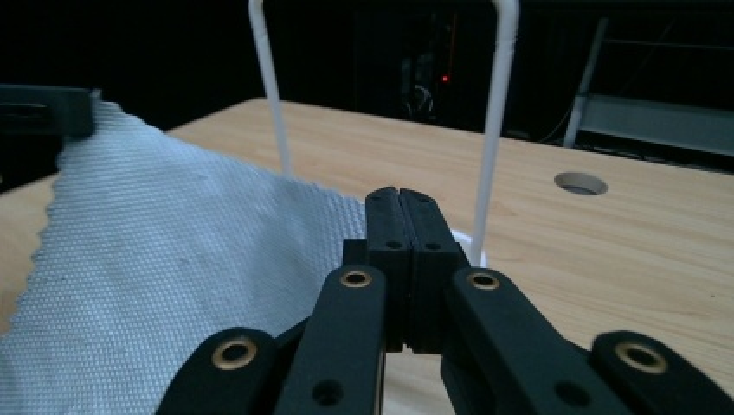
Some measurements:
Query: I want to know how far the point at (515,339) is from the camera. [centimetres]
Result: 5.7 centimeters.
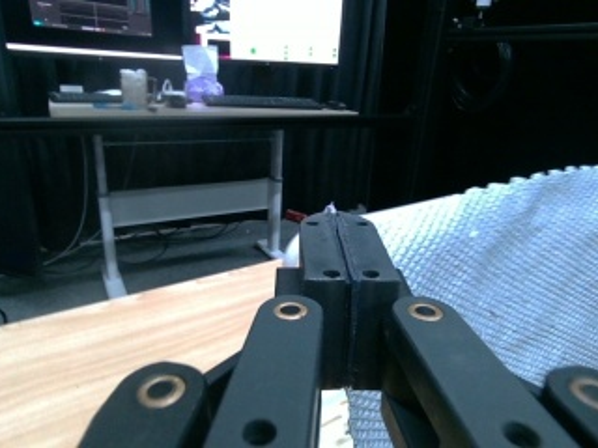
Query: I want to know how far the point at (238,27) is from the camera. [centimetres]
Result: 154.6 centimeters.
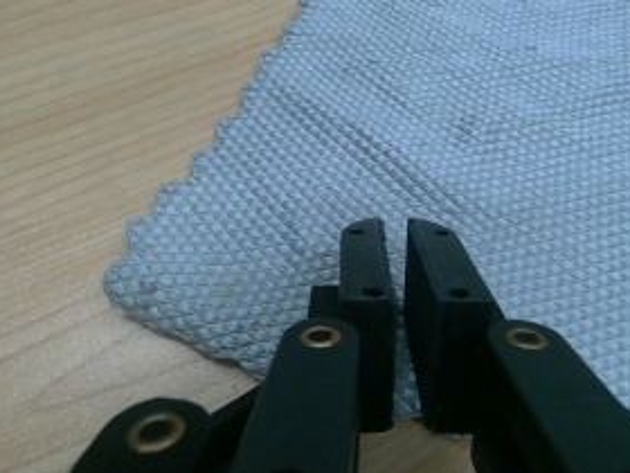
Query: I want to know how far the point at (487,161) is from the camera. [centimetres]
Result: 15.0 centimeters.
